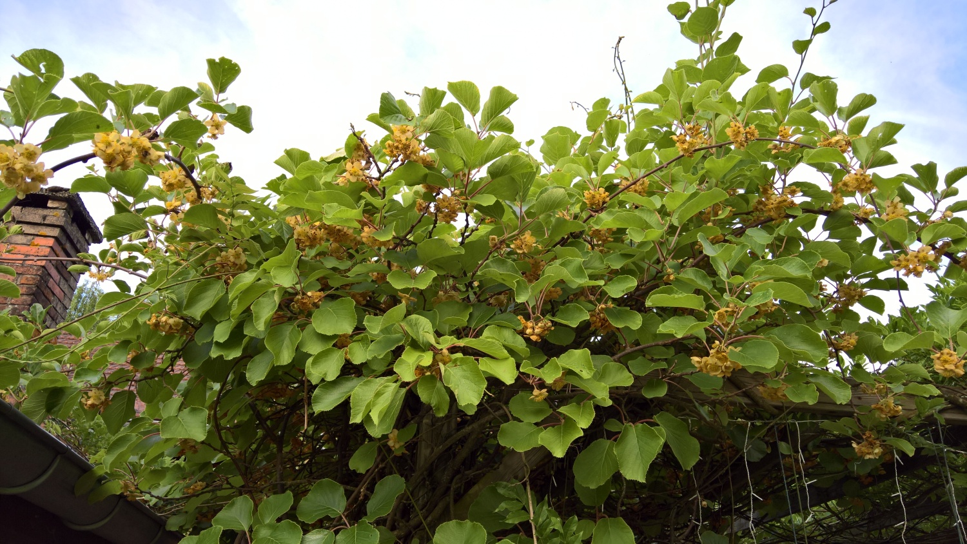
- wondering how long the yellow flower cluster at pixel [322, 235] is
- 16 cm
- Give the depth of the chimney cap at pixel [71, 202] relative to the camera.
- 403 cm
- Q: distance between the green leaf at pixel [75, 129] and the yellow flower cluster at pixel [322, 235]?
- 47 cm
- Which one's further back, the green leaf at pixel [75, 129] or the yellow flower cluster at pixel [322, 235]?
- The yellow flower cluster
